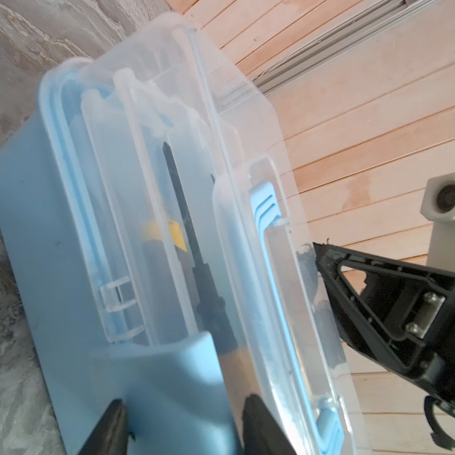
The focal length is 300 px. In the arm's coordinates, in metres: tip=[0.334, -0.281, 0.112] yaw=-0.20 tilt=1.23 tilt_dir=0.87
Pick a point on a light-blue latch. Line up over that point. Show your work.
Light-blue latch: pixel (172, 374)
Spot straight below the gripper: (182, 416)
Offset right in the image ≈ -0.012 m
Offset up in the image ≈ 0.010 m
Image right, in the arm's axes = (cos(yaw), sin(yaw)) = (cos(-0.20), sin(-0.20)) = (0.980, -0.199)
Image up, in the arm's axes = (-sin(yaw), cos(yaw)) = (0.199, 0.980)
Move = offset right × image right + offset up × image up = -0.012 × (0.980, -0.199) + 0.010 × (0.199, 0.980) = (-0.010, 0.012) m
Goal = tip + move = (0.334, -0.281) + (-0.010, 0.012) = (0.324, -0.269) m
Length of the move = √((-0.010)² + 0.012²) = 0.016 m
Lined up before the move (within 0.02 m)? 0.016 < 0.02, so yes
